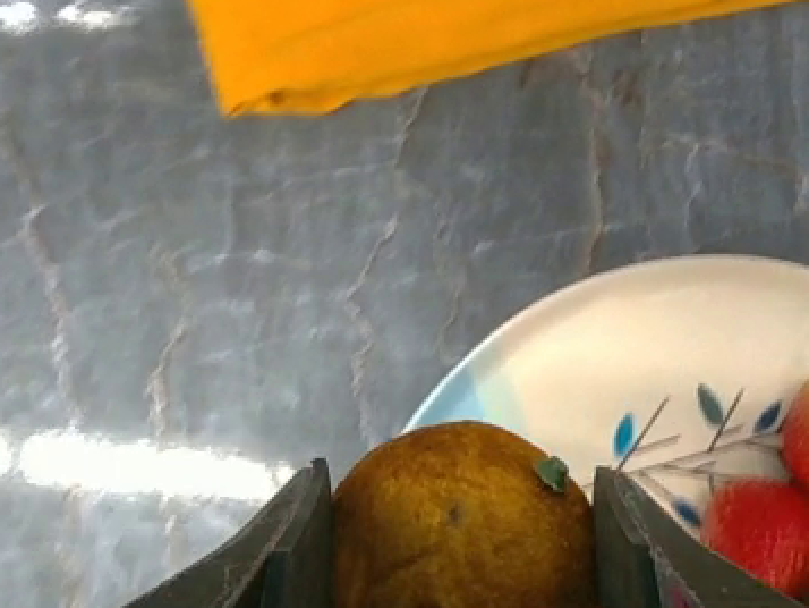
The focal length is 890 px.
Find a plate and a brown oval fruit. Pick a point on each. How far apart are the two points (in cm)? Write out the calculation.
Plate: pixel (656, 370), depth: about 25.3 cm
Brown oval fruit: pixel (465, 602), depth: about 12.8 cm
Gap across the image: about 6.2 cm
Depth gap = 25.3 - 12.8 = 12.5 cm
Distance = sqrt(gap across the image^2 + depth gap^2) = sqrt(6.2^2 + 12.5^2) = 14.0 cm
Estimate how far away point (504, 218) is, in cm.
25.1
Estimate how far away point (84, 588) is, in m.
0.255
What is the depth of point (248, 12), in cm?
22.0
